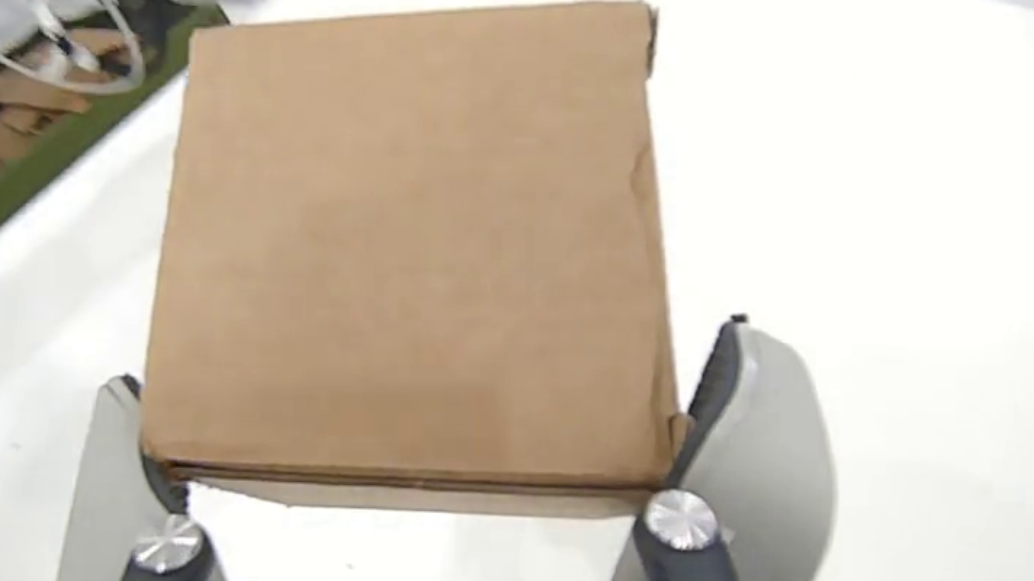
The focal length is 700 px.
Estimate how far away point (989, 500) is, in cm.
23.1
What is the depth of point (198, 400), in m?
0.102
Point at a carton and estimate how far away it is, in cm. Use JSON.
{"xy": [410, 247], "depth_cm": 10.4}
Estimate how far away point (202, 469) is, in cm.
10.3
